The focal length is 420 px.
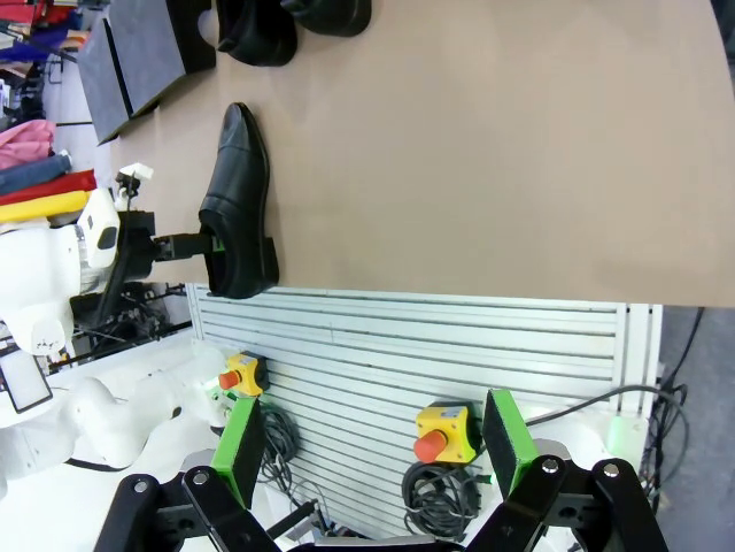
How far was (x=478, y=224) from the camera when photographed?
39.6cm

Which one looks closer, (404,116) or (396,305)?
(404,116)

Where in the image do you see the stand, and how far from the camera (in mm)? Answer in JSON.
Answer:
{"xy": [142, 52], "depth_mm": 572}

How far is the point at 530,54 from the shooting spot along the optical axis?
12.65 inches

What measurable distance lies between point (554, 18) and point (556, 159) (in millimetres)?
134

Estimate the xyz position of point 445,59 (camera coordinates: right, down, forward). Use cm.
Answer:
(7.8, -22.5, 37.1)

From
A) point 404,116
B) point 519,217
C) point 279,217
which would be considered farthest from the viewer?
point 279,217

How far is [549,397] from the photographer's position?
0.522 metres

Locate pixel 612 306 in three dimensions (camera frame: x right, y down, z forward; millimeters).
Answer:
(300, 27, 449)

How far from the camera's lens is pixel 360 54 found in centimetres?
42.8

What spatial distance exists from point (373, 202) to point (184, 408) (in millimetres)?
718

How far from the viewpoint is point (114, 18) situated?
0.573 metres

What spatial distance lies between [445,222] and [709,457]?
4.304 ft

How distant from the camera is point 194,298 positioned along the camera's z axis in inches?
41.24

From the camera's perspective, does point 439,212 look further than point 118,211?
No

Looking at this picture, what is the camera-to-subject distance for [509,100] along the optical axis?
346 mm

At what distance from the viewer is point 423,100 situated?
397 mm

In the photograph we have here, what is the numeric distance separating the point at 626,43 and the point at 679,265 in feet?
0.643
